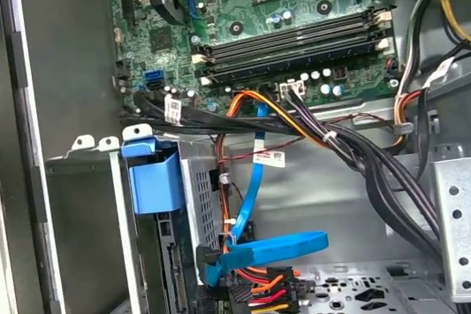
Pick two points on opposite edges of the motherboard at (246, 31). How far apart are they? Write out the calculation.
Actual size ≈ 24.4 cm
Opposite edges: (114, 31), (392, 31)
Size in the image = 392 − 114 = 278 px
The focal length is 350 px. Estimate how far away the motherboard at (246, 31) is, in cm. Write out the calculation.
Distance = focal length × actual size / size in the image = 350 × 24.4 / 278 = 30.7 cm
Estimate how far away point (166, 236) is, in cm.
19.3
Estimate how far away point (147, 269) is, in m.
0.20
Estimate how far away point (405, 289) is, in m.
0.25
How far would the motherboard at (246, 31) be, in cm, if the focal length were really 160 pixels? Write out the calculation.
Distance = focal length × actual size / size in the image = 160 × 24.4 / 278 = 14.0 cm
